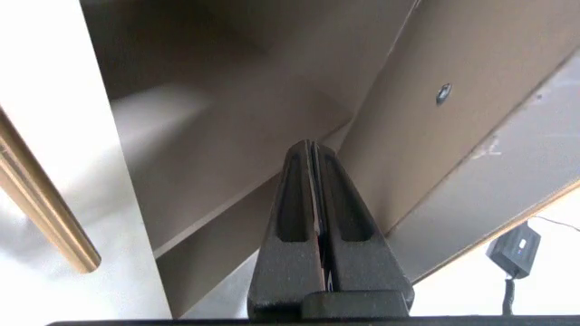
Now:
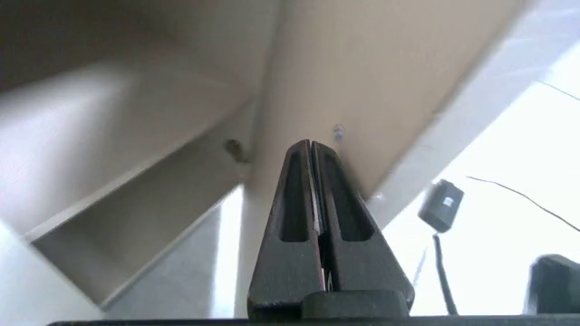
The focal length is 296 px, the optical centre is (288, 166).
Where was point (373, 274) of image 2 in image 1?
on the gripper
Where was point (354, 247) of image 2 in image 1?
on the gripper
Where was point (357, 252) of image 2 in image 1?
on the gripper
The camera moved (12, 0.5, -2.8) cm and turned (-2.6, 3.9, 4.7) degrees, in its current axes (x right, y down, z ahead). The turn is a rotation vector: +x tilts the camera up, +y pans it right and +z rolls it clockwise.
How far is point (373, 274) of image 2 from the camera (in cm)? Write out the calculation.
Match in image 1: it moves with the camera, so can't triangulate
Estimated depth ≈ 6.9 cm
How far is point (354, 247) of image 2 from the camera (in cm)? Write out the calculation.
Match in image 1: it moves with the camera, so can't triangulate
Estimated depth ≈ 7.7 cm
